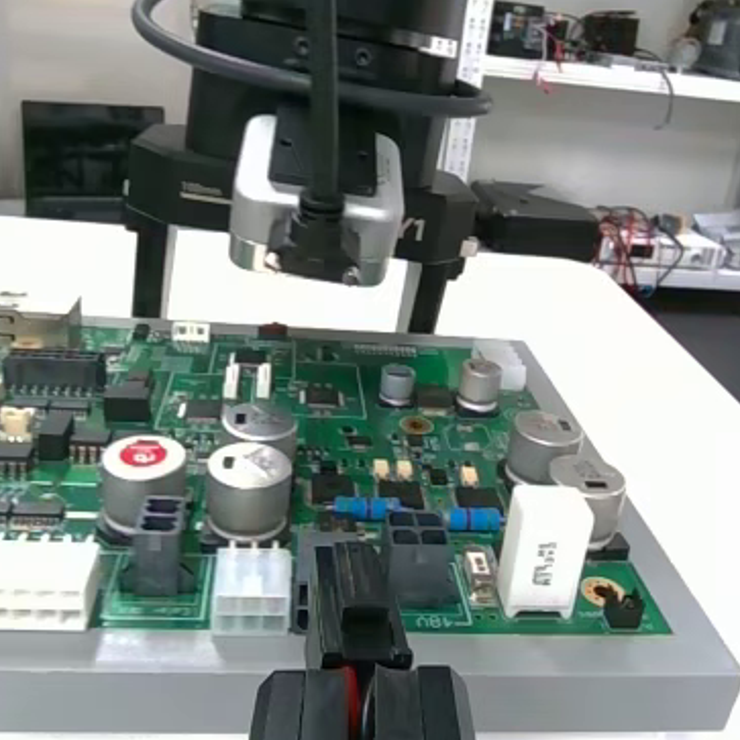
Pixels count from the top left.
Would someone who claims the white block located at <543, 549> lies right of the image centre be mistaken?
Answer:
no
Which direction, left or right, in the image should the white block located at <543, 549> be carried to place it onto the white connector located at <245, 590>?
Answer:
left
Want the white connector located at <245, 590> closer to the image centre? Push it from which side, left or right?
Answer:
left
